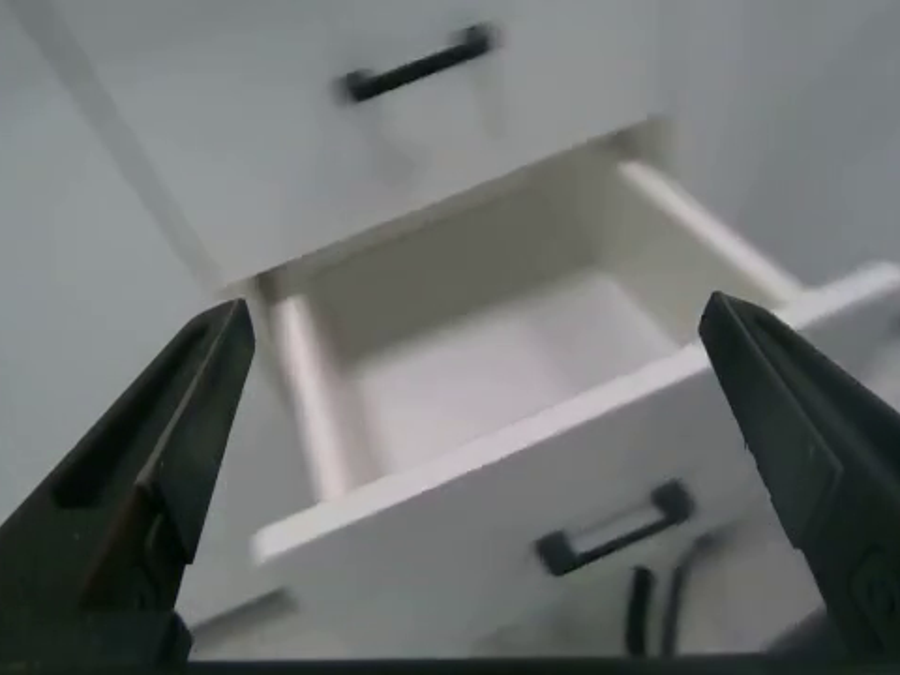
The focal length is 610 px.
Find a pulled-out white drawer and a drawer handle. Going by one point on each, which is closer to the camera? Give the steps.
Pulled-out white drawer: pixel (484, 347), depth ≈ 57.5 cm
Drawer handle: pixel (364, 85), depth ≈ 36.2 cm
Compare the depths: 36.2 < 57.5
Answer: drawer handle
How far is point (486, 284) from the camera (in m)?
0.633
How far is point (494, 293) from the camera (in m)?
0.621
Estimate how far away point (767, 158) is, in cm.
55.4
